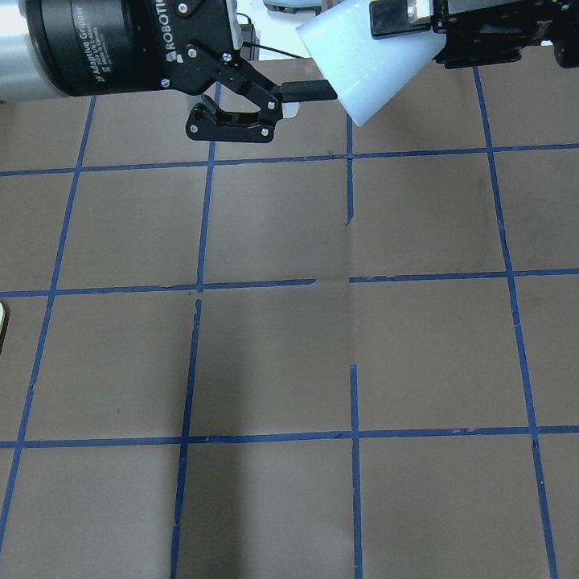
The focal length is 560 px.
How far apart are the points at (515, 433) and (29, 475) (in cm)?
68.1
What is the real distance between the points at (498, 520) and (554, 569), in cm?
8.5
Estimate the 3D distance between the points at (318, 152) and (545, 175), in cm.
38.9
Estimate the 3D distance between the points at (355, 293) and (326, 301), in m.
0.047
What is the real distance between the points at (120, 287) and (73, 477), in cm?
29.1
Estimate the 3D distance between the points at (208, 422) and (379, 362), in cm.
26.1
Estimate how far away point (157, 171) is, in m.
0.995
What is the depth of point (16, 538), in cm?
75.1
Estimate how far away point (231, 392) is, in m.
0.823
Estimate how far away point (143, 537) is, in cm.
74.4
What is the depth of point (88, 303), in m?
0.895
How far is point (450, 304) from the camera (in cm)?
85.9
